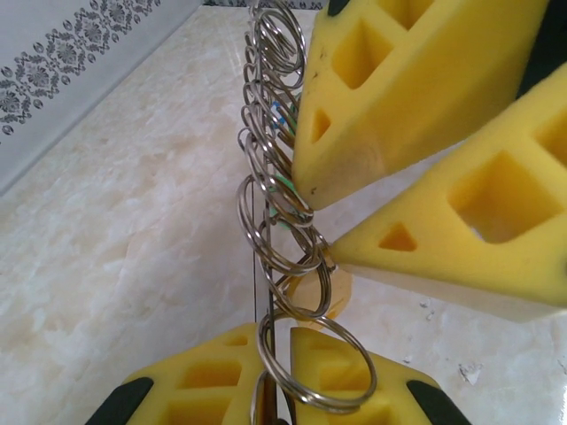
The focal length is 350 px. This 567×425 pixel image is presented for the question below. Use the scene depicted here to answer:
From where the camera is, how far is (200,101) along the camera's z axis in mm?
511

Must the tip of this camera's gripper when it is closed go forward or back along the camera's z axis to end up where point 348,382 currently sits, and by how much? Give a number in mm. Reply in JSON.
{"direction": "back", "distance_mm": 22}

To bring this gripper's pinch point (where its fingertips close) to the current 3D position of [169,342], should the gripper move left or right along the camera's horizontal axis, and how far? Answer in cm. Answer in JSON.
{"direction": "left", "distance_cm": 9.8}

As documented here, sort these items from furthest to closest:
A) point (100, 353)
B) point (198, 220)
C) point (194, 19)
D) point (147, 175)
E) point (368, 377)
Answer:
point (194, 19), point (147, 175), point (198, 220), point (100, 353), point (368, 377)

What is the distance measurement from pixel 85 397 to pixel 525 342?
35.8 centimetres

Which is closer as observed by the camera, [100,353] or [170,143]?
[100,353]

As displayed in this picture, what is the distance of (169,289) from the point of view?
343 millimetres

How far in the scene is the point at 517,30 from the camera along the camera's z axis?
0.202 ft

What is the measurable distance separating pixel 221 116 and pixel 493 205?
1.499ft

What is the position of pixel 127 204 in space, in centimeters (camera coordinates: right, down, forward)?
(-18.4, -1.4, 42.5)

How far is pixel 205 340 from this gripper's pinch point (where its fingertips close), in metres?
0.234

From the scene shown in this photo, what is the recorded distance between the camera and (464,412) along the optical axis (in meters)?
0.235

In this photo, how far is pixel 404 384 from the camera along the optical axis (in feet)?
0.203

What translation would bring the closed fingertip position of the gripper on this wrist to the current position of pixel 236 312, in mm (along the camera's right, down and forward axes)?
(-37, 54, 220)

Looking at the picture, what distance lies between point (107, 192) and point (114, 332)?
19.3cm

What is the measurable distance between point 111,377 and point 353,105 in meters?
0.335

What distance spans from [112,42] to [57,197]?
314 mm

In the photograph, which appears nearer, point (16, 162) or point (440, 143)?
point (440, 143)

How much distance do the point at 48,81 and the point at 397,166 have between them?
627mm

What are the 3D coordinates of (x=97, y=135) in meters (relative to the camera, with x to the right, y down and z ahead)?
(-0.273, -0.120, 0.523)

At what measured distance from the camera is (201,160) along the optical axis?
43.8 centimetres

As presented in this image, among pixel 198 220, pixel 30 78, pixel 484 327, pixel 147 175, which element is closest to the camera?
pixel 484 327

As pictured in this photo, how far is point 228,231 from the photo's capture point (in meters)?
0.367

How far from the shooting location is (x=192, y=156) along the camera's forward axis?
0.447m

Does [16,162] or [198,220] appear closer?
[198,220]

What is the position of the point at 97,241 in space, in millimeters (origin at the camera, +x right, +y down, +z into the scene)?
(-210, 30, 403)

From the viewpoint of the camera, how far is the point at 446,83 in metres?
0.066
